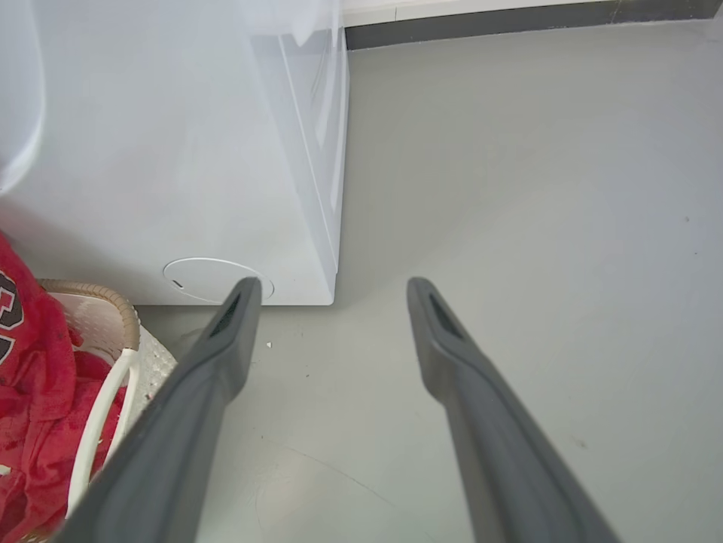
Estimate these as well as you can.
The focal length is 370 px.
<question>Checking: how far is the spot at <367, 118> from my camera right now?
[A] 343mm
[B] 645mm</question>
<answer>[B]</answer>
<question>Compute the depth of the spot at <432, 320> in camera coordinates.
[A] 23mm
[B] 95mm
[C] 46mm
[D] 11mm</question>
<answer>[B]</answer>
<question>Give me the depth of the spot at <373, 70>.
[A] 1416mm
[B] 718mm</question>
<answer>[B]</answer>
